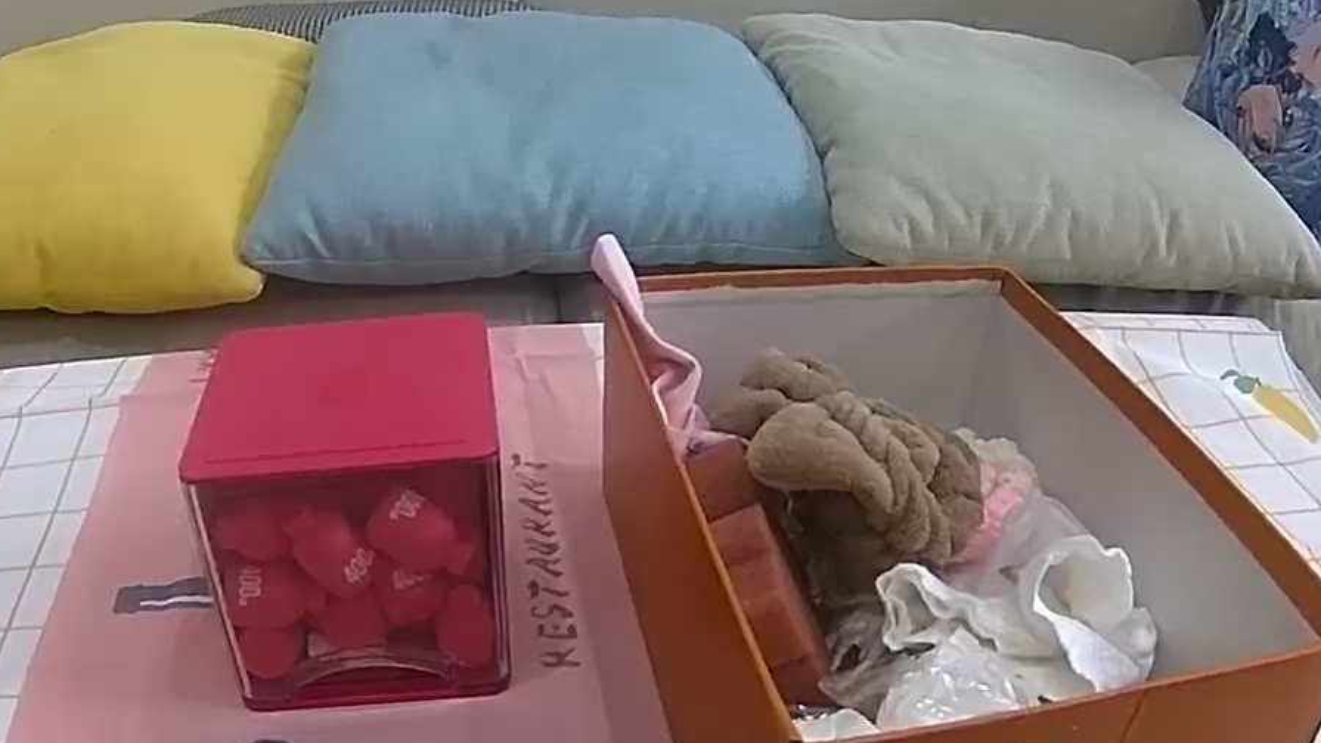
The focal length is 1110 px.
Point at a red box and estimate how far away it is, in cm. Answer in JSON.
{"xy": [340, 468], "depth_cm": 39.0}
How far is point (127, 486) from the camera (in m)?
0.575
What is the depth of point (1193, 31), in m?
1.427
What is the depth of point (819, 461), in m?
0.427
